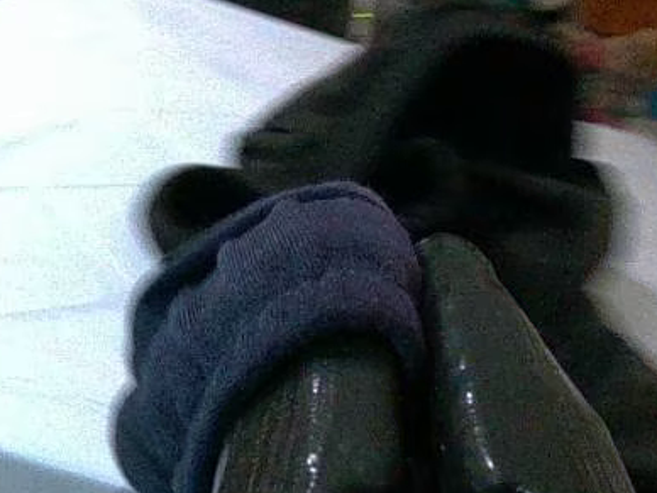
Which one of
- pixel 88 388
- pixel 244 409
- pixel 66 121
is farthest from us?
pixel 66 121

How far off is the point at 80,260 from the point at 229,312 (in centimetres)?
27.0

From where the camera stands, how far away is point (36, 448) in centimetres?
22.7

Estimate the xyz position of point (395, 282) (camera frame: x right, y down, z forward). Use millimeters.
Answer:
(7, 4, 75)

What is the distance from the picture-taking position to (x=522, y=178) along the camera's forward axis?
313mm

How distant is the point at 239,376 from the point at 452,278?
29mm

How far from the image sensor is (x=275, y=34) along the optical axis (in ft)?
2.717

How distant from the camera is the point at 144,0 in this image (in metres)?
0.797

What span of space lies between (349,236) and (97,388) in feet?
0.675

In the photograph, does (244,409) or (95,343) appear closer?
(244,409)

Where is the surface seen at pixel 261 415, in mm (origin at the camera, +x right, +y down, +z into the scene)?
(-6, 15, 61)

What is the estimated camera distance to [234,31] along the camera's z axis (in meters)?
0.795

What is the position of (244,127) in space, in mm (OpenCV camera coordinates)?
(-65, -92, 533)

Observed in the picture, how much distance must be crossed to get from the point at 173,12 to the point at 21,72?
31.3 centimetres

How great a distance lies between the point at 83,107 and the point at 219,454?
0.464m

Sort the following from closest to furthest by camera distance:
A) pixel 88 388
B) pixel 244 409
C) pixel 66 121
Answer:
pixel 244 409
pixel 88 388
pixel 66 121

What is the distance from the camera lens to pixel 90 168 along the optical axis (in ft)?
1.338

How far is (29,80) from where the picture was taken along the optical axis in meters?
0.499

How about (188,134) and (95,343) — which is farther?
(188,134)

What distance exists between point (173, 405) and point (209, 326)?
14mm

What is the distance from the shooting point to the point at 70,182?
0.386 meters

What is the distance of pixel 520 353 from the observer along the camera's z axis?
6.6cm
